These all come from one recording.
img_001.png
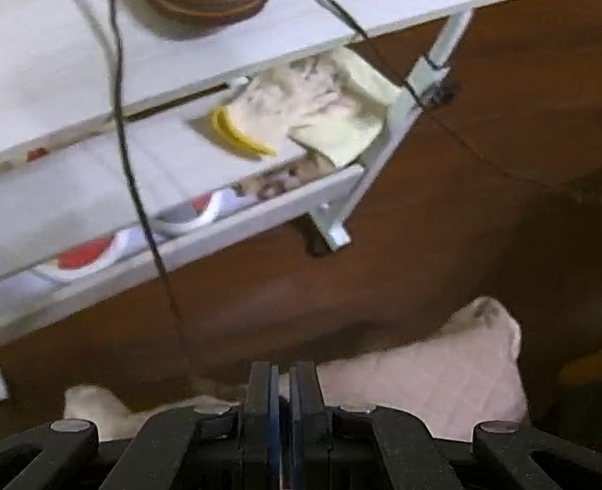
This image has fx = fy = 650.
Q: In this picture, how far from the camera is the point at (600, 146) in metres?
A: approx. 1.316 meters
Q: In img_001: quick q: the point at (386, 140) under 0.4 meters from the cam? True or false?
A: false
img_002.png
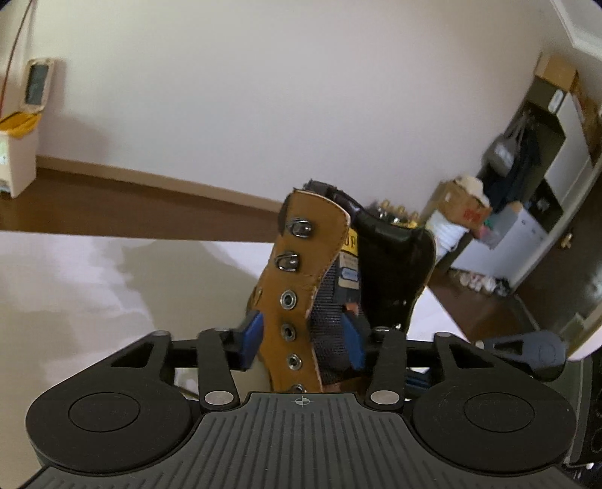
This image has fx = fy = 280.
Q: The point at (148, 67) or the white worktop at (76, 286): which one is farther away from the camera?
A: the point at (148, 67)
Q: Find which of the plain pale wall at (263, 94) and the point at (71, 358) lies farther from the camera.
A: the plain pale wall at (263, 94)
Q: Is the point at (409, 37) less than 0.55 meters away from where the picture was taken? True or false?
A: false
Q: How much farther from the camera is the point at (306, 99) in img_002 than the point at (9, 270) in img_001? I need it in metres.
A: 0.646 meters
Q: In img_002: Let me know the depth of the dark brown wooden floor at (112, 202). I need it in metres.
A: approx. 1.163 meters
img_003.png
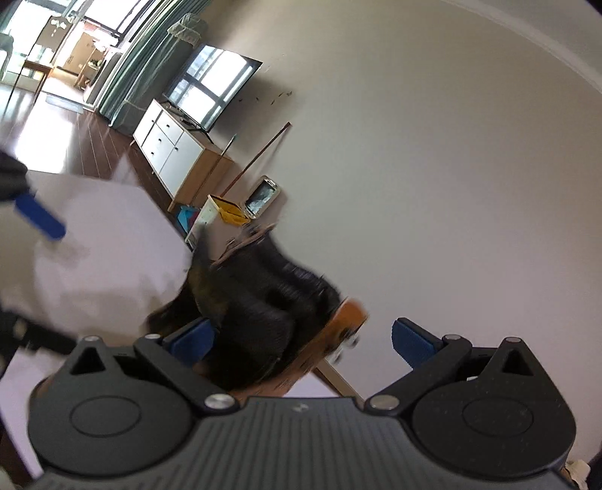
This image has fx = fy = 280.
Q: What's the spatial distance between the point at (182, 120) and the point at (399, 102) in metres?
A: approx. 1.732 meters
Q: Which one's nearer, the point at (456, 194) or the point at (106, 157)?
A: the point at (456, 194)
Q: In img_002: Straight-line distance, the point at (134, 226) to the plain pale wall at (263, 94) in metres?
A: approx. 0.882 meters
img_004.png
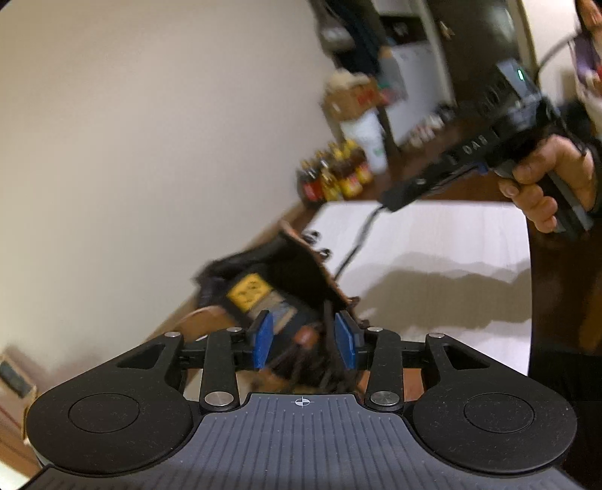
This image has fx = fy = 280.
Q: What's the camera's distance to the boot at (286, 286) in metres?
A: approx. 0.227 meters
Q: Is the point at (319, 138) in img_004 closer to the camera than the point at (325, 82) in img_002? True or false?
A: false
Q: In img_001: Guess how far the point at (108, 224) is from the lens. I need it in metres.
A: approx. 0.686 meters
